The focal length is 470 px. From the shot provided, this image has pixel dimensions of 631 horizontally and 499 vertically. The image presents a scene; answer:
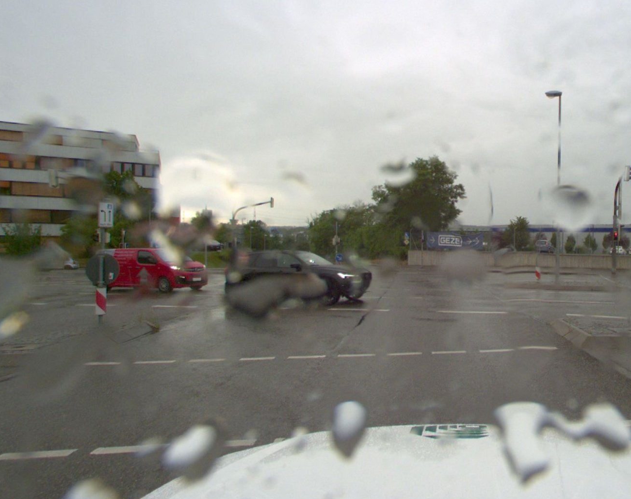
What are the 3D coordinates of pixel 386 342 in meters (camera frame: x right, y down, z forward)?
(1.19, 1.51, 7.68)

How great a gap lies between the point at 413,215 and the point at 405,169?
5766mm

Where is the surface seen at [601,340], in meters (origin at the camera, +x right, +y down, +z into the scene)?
(4.43, 1.42, 6.49)

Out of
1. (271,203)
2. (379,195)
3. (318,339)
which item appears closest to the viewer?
(318,339)

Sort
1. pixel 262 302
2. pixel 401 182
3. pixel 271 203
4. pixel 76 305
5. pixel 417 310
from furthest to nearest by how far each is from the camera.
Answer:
pixel 401 182 > pixel 271 203 > pixel 262 302 > pixel 417 310 > pixel 76 305

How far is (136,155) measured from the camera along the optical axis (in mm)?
69434

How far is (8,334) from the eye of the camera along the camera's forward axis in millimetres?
11319

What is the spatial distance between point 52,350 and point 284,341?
3218mm

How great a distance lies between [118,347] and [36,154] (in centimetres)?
6458

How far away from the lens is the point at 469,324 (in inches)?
355

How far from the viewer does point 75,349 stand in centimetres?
1003

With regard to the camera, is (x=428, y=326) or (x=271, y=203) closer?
(x=428, y=326)

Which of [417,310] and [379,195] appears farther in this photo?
[379,195]

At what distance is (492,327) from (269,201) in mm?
37053

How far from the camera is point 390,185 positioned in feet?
173

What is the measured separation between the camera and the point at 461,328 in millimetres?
8442

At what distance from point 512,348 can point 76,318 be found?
7903mm

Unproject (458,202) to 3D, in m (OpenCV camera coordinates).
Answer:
(15.77, -5.15, 49.58)

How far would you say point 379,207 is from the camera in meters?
60.9

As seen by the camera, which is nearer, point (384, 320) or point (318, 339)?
point (318, 339)

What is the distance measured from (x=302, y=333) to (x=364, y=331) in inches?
44.5

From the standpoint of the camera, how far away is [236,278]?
15.6 metres

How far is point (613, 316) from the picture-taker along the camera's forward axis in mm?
8970
